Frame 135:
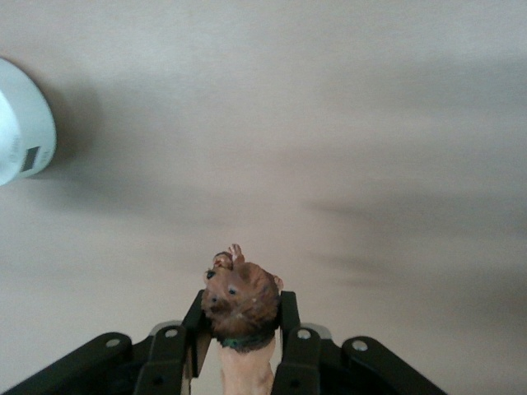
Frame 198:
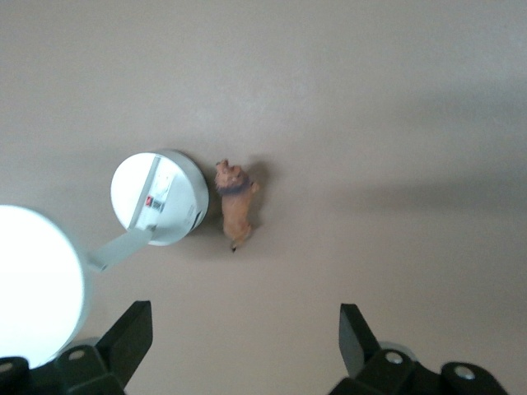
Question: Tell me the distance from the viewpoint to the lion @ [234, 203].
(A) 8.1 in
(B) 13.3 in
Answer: B

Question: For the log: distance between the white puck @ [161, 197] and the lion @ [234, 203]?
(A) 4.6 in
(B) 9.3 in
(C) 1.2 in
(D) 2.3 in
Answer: A

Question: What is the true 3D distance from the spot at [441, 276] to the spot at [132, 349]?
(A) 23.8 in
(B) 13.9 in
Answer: B

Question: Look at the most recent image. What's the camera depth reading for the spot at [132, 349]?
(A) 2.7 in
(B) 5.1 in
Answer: B

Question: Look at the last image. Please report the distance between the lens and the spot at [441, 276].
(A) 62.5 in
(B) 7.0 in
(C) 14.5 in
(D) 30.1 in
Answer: C

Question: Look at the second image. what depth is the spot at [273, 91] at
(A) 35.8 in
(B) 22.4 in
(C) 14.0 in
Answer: C

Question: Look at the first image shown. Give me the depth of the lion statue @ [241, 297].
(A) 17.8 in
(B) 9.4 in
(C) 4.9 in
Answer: C

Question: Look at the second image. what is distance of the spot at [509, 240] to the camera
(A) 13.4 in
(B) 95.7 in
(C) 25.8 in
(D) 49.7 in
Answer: A

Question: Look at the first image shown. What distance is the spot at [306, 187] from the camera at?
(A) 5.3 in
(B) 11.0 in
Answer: B

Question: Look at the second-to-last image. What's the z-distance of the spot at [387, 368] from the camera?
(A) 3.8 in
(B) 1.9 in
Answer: A

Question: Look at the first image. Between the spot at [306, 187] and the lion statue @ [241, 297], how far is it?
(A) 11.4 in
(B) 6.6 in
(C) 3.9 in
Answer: B

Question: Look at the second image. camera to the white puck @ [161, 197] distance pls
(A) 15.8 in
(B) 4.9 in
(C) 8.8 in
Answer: A

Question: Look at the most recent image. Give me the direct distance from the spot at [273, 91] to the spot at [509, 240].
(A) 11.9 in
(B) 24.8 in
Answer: A

